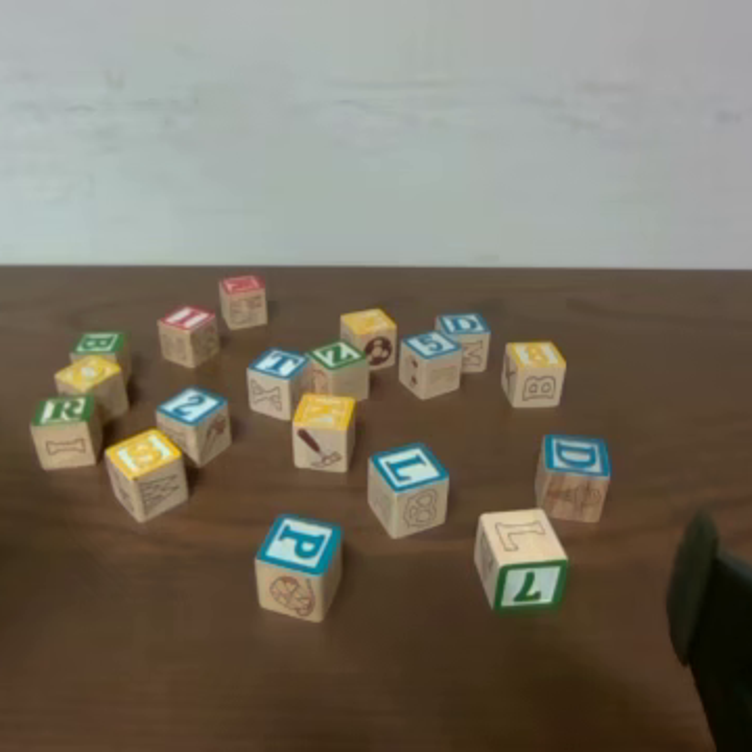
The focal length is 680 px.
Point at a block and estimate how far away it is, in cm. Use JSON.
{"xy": [297, 565], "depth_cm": 28.0}
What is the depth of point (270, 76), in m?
0.55
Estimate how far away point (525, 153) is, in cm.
57.1
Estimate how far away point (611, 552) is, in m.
0.33
